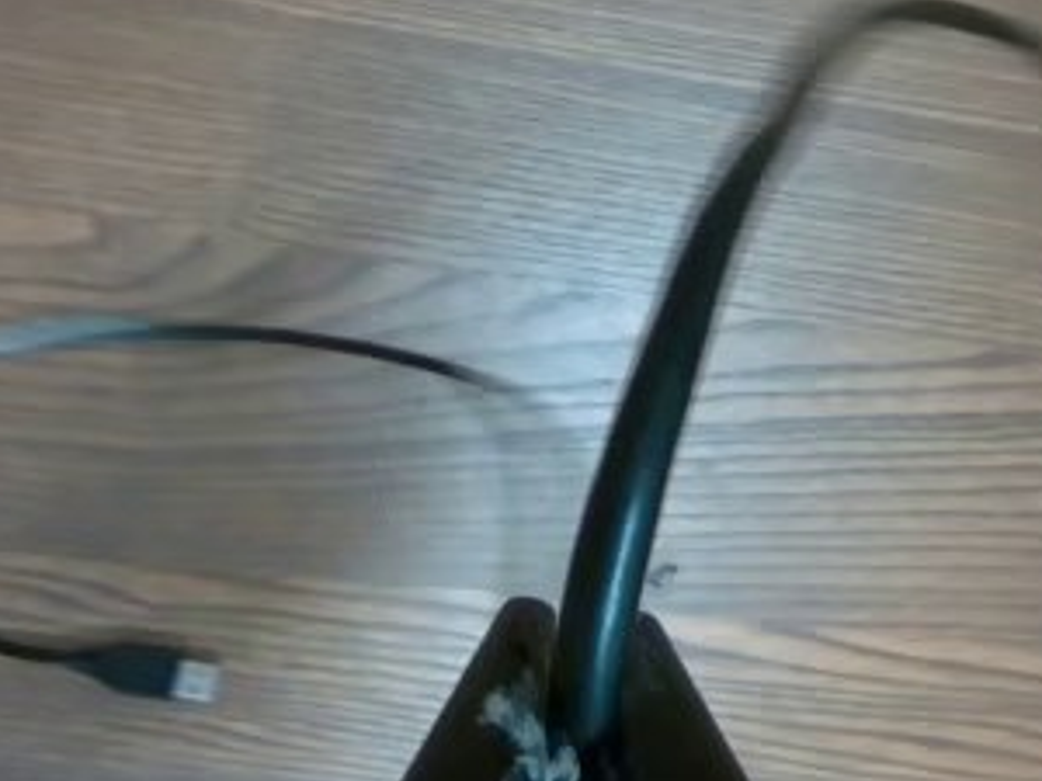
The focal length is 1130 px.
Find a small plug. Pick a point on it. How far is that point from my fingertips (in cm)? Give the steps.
Where the fingertips would meet: pixel (586, 661), depth ≈ 9.5 cm
Small plug: pixel (144, 671), depth ≈ 39.2 cm
Forward = object depth - fingertip depth = 39.2 - 9.5 = 29.7 cm
Right of the fingertips ≈ -15.8 cm
Down from the fingertips ≈ 10.9 cm
Total distance = √(forward² + right² + down²) = √(29.7² + (-15.8)² + 10.9²) = 35.4 cm
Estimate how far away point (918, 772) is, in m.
0.448
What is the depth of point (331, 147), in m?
0.432
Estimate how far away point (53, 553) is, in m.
0.399
